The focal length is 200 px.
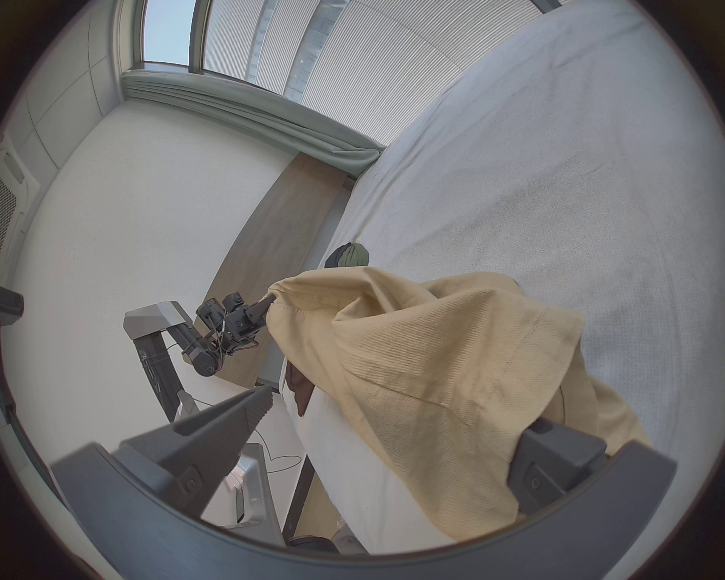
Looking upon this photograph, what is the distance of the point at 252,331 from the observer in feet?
1.12

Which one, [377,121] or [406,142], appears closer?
[406,142]

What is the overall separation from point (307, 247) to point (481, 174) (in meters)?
0.98

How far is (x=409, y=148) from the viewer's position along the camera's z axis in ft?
1.97

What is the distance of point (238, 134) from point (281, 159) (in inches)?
16.77

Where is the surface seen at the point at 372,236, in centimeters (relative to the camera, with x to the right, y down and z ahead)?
(3.3, -15.1, 53.8)

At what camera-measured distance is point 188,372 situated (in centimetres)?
74.0

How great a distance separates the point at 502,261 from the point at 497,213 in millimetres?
69

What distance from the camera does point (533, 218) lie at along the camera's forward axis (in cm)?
15.1

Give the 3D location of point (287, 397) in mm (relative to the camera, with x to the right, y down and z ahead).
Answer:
(-279, 407, 656)

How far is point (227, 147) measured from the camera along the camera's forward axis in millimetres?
1006

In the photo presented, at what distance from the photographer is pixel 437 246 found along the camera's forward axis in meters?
0.28

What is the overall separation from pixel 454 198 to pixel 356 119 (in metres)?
1.15

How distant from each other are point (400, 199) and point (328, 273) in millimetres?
379

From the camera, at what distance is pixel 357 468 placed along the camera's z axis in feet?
0.71

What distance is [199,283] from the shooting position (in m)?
0.85

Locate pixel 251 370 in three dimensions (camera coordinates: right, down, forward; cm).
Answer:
(-54.0, 39.6, 84.0)

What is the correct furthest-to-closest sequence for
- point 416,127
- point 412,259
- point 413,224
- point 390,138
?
point 390,138 → point 416,127 → point 413,224 → point 412,259

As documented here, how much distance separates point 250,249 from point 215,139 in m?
0.97

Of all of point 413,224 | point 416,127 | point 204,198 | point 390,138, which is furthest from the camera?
point 390,138

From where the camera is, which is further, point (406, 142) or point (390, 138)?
point (390, 138)

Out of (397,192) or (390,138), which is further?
(390,138)

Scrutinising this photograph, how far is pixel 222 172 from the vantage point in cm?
97.9
